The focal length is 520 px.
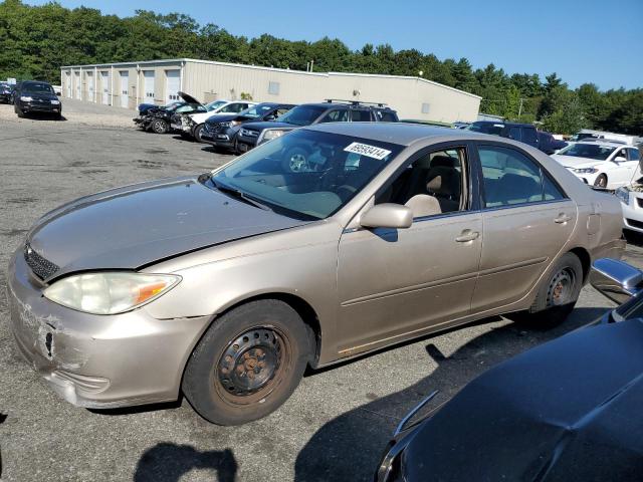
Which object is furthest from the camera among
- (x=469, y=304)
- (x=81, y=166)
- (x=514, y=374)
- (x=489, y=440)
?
(x=81, y=166)

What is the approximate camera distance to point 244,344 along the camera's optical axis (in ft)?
8.99

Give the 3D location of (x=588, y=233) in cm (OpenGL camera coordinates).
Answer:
(227, 6, -446)

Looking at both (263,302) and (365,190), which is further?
(365,190)

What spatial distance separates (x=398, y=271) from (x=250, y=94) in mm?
42883

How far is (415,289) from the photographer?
11.0ft

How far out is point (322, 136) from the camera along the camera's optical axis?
407 centimetres

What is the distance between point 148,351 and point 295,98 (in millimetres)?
44937

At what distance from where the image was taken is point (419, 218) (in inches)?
135

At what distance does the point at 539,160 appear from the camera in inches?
171

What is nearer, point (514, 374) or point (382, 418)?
point (514, 374)

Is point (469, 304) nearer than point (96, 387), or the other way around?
point (96, 387)

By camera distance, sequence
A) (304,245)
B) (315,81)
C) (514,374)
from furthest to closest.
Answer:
(315,81)
(304,245)
(514,374)

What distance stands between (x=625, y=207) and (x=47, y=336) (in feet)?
30.2

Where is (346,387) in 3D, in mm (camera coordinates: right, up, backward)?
(157, -935, -3348)

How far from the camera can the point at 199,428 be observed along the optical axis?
279 cm

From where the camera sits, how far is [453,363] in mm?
3850

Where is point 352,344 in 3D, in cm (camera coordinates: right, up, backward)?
(19, -63, -318)

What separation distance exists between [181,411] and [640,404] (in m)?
2.27

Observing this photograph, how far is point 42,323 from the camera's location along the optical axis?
249cm

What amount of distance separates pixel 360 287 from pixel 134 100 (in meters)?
51.7

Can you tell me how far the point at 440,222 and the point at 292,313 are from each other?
126 centimetres

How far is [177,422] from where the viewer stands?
2828 millimetres
